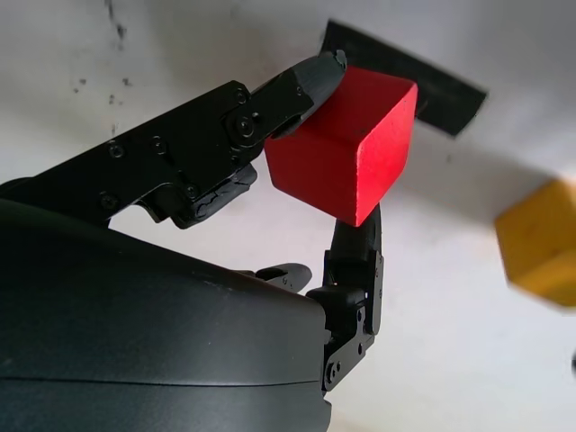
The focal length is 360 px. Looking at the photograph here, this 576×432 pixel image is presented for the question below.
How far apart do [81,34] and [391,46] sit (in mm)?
166

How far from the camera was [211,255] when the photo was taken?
31.7cm

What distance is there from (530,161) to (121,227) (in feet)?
1.03

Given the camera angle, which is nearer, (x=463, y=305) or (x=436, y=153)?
(x=436, y=153)

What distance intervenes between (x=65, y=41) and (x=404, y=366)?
0.40 meters

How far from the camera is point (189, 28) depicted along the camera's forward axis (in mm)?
181

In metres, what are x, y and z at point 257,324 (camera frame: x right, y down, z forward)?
(-0.008, 0.023, 0.076)

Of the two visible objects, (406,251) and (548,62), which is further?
(406,251)

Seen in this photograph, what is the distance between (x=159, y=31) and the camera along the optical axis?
7.22 inches

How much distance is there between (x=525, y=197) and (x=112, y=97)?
0.847 feet

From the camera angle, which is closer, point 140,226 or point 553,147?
point 553,147

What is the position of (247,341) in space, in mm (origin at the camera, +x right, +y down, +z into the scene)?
(-10, 26, 73)

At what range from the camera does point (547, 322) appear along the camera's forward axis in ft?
0.94

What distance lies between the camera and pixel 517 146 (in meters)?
0.19

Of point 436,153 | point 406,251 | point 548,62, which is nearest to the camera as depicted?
point 548,62

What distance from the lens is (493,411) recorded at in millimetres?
416

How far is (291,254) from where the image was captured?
0.964ft

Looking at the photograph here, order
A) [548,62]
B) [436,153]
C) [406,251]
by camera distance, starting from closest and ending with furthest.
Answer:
[548,62]
[436,153]
[406,251]

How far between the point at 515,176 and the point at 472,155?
2.9 cm

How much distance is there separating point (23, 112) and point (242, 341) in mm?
263

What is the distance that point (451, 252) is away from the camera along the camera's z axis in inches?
9.99

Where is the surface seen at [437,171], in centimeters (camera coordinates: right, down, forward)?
(8.4, -2.7, 20.9)

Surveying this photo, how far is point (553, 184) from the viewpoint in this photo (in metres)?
0.20
